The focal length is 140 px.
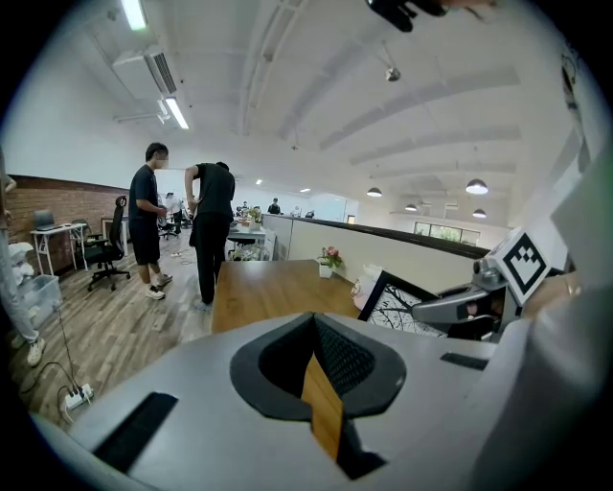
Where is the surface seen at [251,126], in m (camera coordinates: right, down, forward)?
(-1.595, -3.282, 3.220)

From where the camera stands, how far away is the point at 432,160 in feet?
10.501

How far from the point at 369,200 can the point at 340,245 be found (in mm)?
5412

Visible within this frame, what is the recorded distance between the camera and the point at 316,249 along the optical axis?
39.63 inches

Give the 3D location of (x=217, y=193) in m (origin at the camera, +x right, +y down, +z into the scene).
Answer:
(-0.856, -0.475, 1.193)

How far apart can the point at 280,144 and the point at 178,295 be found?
4764mm

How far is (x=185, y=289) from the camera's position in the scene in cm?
147.9

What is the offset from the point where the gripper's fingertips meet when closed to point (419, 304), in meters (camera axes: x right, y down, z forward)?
(0.148, 0.033, 0.056)

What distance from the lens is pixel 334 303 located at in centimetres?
49.0

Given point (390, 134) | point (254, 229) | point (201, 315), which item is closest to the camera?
point (201, 315)

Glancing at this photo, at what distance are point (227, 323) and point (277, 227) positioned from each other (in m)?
1.647

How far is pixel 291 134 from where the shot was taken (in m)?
3.650

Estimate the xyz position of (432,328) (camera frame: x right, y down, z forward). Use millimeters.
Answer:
(172, 118, 146)

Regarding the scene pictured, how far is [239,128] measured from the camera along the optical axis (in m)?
3.123

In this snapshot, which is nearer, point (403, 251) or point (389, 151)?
point (403, 251)

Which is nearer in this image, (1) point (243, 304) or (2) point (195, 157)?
(1) point (243, 304)

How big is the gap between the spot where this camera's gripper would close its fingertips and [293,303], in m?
0.389

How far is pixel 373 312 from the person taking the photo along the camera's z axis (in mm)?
215

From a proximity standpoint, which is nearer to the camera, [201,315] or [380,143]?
[201,315]

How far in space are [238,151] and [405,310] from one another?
5286 mm

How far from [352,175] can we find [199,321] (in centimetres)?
591.3

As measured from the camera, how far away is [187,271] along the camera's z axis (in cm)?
191.3

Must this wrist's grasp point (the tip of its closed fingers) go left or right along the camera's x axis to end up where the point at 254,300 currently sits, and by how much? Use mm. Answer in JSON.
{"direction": "left", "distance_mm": 188}

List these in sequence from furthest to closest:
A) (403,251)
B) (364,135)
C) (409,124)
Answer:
1. (364,135)
2. (409,124)
3. (403,251)

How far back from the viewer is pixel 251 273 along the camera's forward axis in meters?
0.648

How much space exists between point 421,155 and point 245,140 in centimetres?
531.7

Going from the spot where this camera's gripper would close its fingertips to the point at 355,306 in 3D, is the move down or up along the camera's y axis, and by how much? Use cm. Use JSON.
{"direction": "down", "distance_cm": 17.4}
